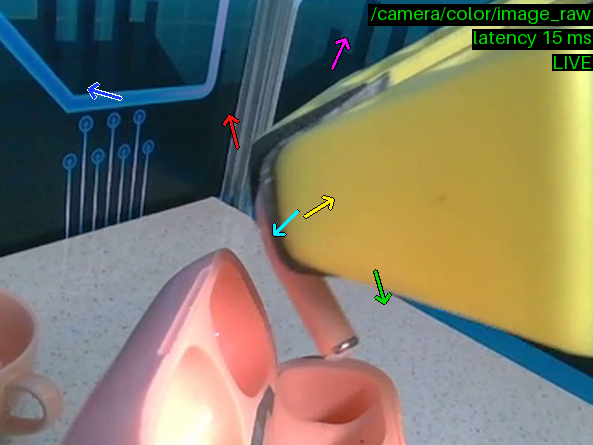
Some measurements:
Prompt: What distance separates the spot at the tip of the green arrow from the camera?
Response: 73.2 cm

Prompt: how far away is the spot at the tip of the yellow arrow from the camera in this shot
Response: 7.4 cm

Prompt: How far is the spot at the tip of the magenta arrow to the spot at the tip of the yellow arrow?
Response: 75.3 cm

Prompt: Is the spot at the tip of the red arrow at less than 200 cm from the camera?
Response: Yes

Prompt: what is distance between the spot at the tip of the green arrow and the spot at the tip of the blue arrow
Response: 39.6 cm

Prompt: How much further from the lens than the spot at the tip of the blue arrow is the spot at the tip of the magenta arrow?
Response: 12.8 cm

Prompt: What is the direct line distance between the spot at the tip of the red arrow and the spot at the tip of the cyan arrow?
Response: 80.4 cm

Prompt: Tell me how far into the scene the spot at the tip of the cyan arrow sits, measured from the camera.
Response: 7.9 cm

